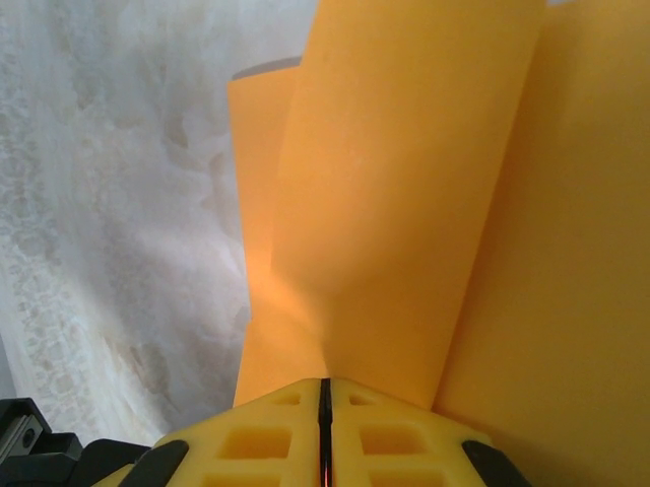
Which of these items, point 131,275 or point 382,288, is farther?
point 131,275

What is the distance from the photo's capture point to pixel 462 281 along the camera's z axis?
6.7cm

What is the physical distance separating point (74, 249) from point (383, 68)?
213 mm

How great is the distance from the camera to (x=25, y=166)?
254mm

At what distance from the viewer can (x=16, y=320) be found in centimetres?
42.5

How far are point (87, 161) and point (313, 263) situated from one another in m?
0.140

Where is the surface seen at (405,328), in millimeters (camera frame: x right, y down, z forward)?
(15, 15, 77)

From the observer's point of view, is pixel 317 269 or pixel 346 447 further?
pixel 317 269

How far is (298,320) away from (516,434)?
0.166ft

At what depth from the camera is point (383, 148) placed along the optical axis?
7.0 centimetres

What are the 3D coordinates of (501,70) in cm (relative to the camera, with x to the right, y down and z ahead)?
(2.5, -2.5, 5.5)

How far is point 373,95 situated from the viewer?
6.8cm

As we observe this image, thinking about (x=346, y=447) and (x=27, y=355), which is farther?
(x=27, y=355)

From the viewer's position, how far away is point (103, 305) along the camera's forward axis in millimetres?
204

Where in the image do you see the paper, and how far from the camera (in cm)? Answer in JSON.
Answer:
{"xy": [406, 203], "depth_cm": 7.0}

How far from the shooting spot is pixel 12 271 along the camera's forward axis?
0.374 m

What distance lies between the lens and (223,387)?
13.3 cm

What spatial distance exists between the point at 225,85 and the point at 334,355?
0.070 metres
